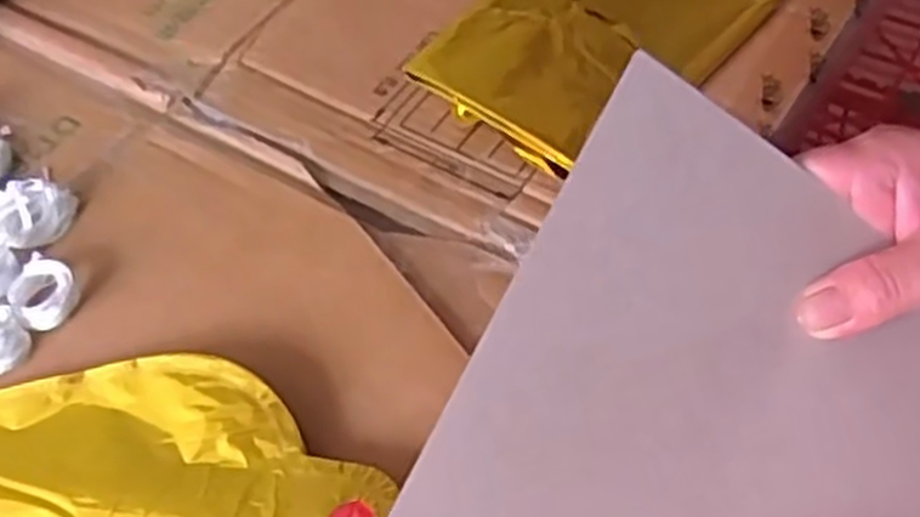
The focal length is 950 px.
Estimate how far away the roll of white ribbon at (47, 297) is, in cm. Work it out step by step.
Edges: (68, 266), (19, 318)
Actual size ~ 2.8 cm
Size in pixels = sqrt((68 - 19)**2 + (318 - 266)**2) = 71 px
Depth = focal length * actual size / size in pixels = 950 * 2.8 / 71 = 37.5 cm
